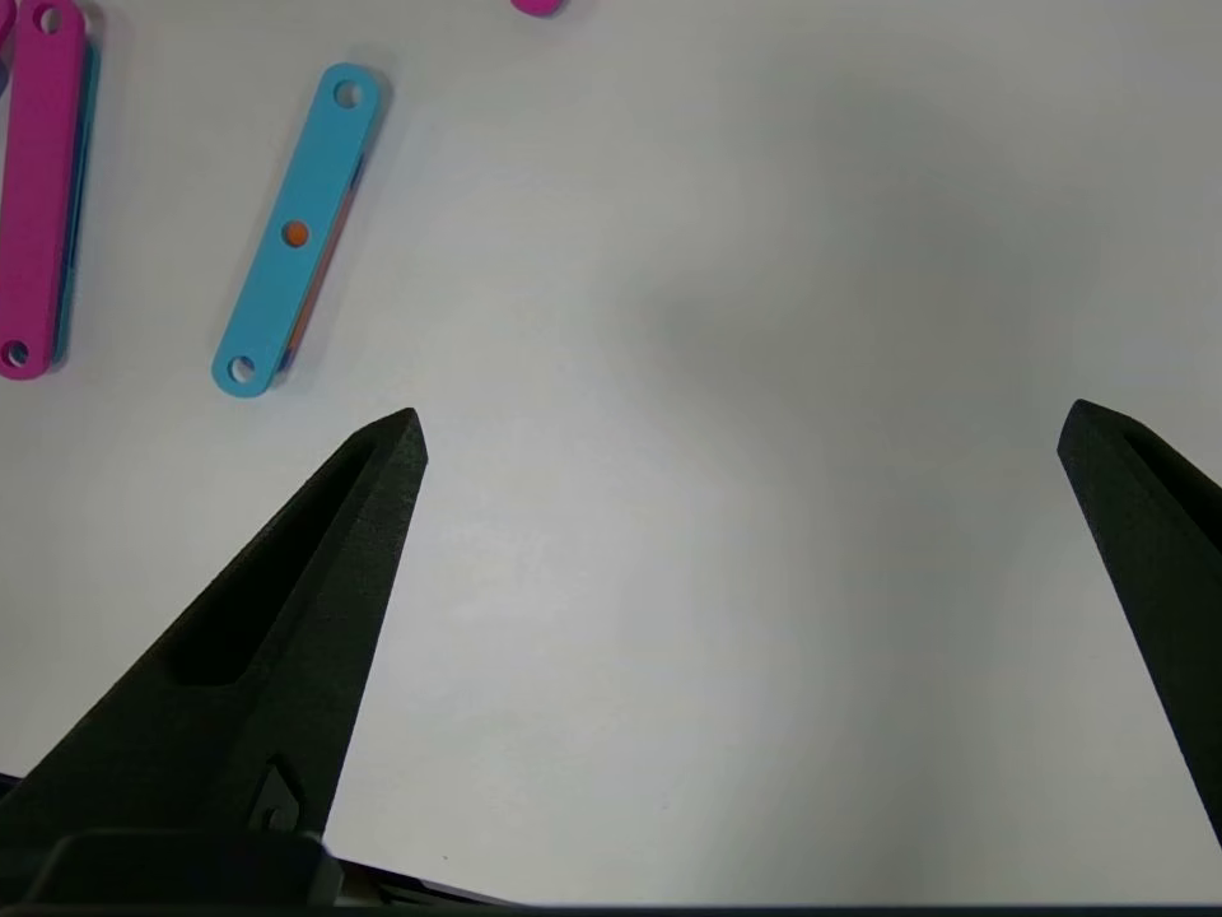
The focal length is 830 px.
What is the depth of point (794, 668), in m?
0.314
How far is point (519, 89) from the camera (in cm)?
29.1
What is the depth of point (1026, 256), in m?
0.301
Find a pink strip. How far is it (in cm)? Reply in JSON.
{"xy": [37, 195], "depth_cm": 27.9}
